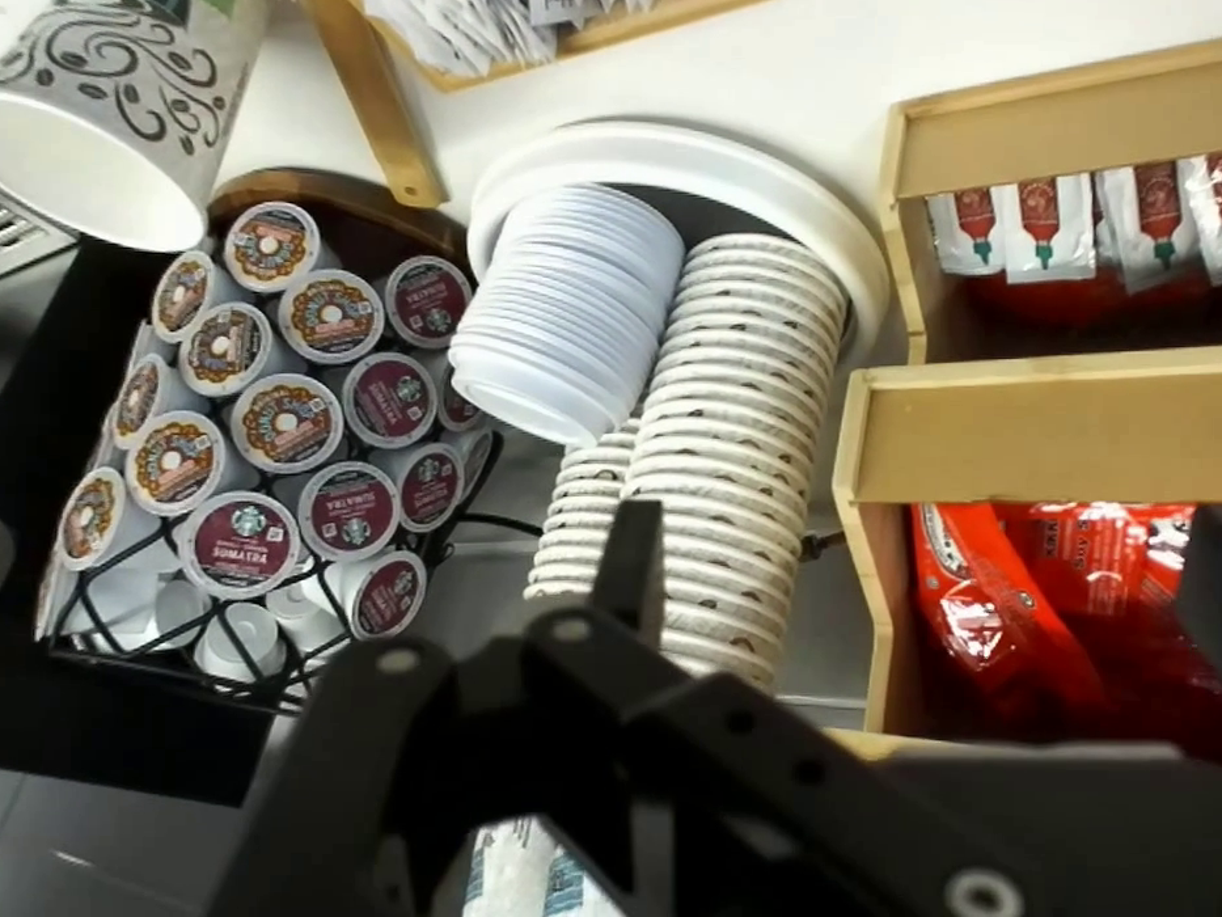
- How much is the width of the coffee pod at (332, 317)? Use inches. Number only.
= 1.9
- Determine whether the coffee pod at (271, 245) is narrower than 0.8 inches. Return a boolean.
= false
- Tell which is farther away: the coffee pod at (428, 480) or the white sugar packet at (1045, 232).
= coffee pod
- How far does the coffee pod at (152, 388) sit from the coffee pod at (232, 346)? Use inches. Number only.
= 1.7
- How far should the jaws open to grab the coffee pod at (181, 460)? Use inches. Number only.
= 2.0
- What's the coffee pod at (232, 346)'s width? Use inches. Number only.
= 2.0
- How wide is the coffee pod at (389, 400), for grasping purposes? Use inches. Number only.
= 1.9
